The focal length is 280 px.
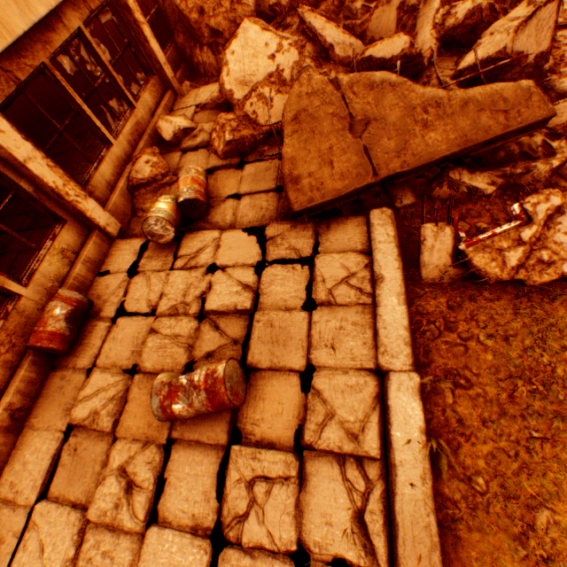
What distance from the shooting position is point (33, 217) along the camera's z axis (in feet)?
20.9

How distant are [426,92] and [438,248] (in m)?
2.40

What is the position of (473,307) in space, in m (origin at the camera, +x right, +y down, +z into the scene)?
(2.35, 0.30, 3.50)

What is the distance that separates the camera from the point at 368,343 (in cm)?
341

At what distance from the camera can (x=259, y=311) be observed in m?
4.04

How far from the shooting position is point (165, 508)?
10.4 feet

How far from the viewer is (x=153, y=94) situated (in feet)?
24.1

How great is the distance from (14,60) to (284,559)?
24.7 feet

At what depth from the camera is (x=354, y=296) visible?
12.2 feet

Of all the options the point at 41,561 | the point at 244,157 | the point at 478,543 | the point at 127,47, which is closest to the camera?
the point at 478,543

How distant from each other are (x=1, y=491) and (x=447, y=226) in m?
6.76

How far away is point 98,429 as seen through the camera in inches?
147

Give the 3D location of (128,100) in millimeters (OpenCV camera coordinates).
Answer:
(-3616, -4255, 6594)

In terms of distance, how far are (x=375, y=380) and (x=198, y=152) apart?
6214mm

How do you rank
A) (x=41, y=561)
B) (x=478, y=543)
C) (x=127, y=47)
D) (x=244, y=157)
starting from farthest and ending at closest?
(x=127, y=47) → (x=244, y=157) → (x=41, y=561) → (x=478, y=543)

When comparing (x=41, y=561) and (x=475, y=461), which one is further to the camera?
(x=41, y=561)

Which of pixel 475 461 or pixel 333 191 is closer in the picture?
pixel 475 461

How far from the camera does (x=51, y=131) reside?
873 centimetres

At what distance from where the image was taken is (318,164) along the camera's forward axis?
13.9 ft

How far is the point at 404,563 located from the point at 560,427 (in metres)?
1.80

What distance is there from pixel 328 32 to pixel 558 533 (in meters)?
8.12

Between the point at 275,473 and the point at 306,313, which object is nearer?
the point at 275,473

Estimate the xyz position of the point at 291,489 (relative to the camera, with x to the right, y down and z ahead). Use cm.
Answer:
(8, 207, 285)
